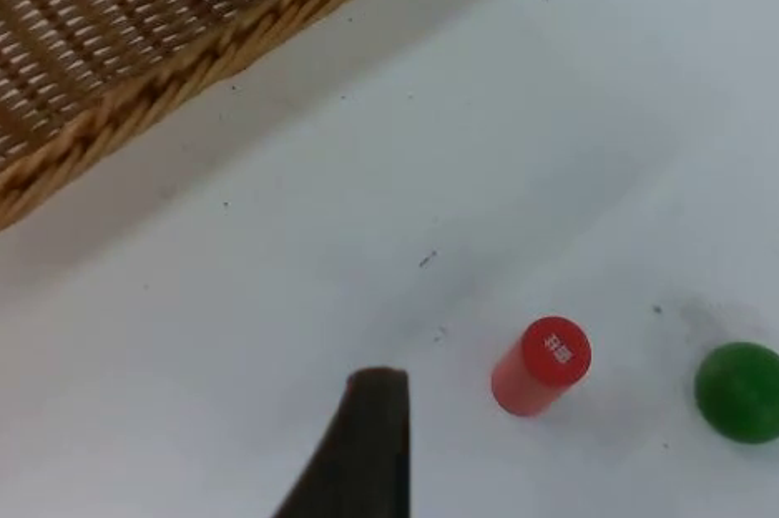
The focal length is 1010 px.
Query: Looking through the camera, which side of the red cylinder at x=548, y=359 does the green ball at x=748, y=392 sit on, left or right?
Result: right
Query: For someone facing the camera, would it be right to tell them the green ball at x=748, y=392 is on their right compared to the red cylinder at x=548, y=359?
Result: no
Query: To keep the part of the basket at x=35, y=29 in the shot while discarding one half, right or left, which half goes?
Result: right
